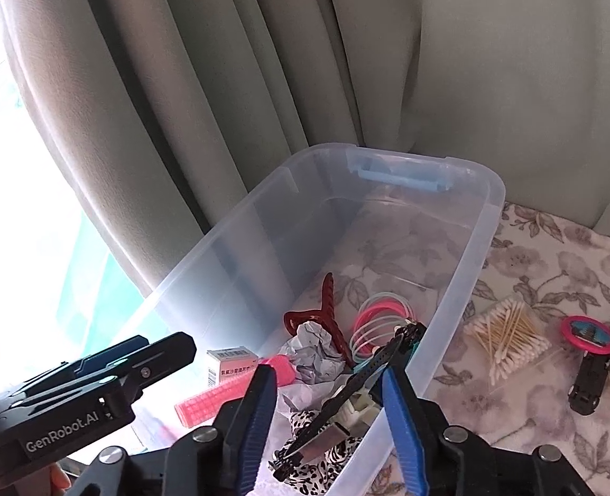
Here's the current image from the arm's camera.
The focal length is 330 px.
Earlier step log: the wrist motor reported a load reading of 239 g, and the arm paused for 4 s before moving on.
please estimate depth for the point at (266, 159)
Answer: 14.5 inches
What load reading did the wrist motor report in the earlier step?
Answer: The wrist motor reported a load reading of 239 g.
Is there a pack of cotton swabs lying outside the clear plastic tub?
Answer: Yes, a pack of cotton swabs is lying on the floral fabric beside the tub.
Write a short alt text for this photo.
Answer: A robot gripper reaches over a clear plastic tub of small household items on a floral cloth, with a grey curtain behind.
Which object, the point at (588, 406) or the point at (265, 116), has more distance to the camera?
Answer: the point at (265, 116)
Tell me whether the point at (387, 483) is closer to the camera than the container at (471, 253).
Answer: nope
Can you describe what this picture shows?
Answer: A black robot gripper is in front of a clear plastic tub holding a red hair clip, a pink item, crumpled material and other small things, with cotton swabs and a pink-rimmed round object on the floral fabric beside it.
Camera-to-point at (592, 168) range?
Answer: 10.5 inches
